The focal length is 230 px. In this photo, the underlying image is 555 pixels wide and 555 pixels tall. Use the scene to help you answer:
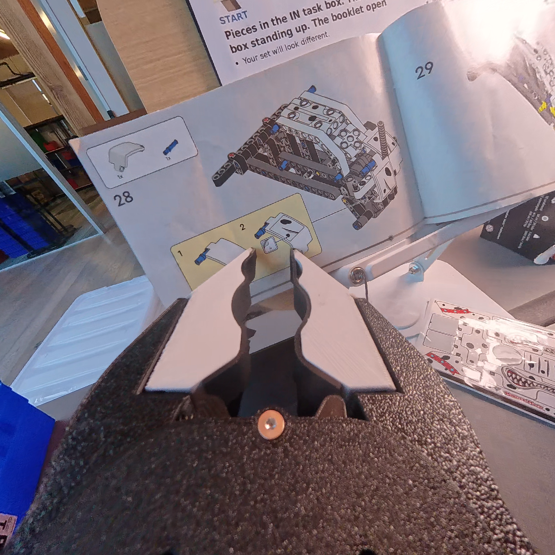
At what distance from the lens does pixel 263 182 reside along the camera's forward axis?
5.55 inches

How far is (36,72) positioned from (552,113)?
241.1 centimetres

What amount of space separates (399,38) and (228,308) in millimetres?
191

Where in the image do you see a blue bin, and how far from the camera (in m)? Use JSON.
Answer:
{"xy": [18, 435], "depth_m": 0.268}

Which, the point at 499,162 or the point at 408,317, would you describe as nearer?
the point at 499,162

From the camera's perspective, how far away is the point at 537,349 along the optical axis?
0.776 ft

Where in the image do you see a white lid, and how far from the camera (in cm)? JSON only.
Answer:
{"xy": [81, 333], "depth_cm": 87.1}

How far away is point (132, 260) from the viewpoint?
91.72 inches

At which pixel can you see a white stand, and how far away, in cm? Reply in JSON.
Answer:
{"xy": [399, 264], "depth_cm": 15.7}

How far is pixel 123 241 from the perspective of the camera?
2.842m

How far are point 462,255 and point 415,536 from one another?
0.423 metres

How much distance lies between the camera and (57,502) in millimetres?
44

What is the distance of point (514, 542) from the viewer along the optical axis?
4.0 cm

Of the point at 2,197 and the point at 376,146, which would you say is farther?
the point at 2,197

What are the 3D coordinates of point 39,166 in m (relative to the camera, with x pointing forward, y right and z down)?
(2.788, -2.854, -1.334)

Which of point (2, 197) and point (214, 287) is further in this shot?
point (2, 197)

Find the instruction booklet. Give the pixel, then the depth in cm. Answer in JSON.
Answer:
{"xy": [270, 168], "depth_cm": 14.0}

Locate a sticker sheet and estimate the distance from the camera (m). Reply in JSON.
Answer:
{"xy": [492, 357], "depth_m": 0.240}

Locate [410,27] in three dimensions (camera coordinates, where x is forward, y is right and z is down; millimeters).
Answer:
(140, 80, -150)

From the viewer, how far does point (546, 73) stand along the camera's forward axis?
6.24 inches

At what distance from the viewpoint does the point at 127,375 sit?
6.6 centimetres

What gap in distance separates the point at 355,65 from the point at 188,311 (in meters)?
0.172
